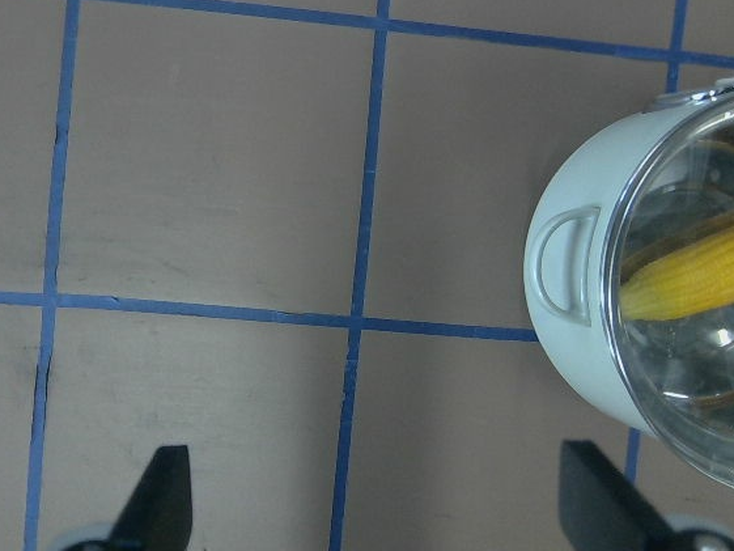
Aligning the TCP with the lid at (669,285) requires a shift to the right.
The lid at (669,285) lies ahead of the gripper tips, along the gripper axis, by 25 cm.
